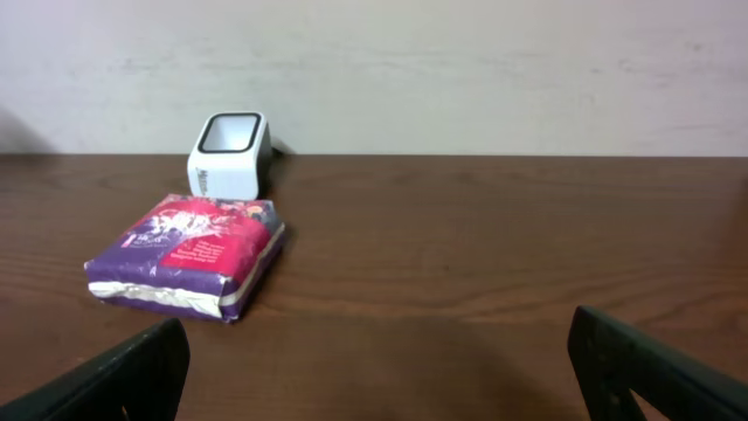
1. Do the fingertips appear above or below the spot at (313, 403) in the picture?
above
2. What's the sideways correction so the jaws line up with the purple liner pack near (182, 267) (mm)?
left 148
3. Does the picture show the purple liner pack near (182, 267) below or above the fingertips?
above
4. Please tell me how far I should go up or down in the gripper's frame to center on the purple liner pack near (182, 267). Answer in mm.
down 93
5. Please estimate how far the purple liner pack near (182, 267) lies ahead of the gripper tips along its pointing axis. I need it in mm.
177
